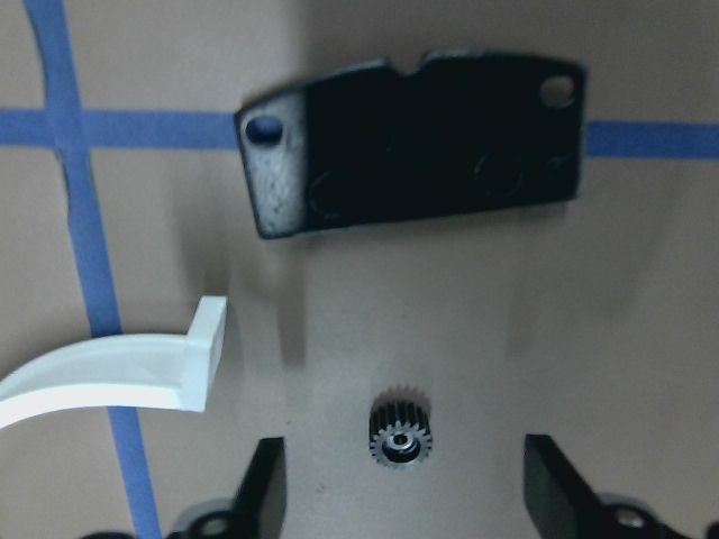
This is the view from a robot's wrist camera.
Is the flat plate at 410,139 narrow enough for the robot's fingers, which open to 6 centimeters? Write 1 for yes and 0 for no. 1
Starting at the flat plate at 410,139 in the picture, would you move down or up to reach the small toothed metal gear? Down
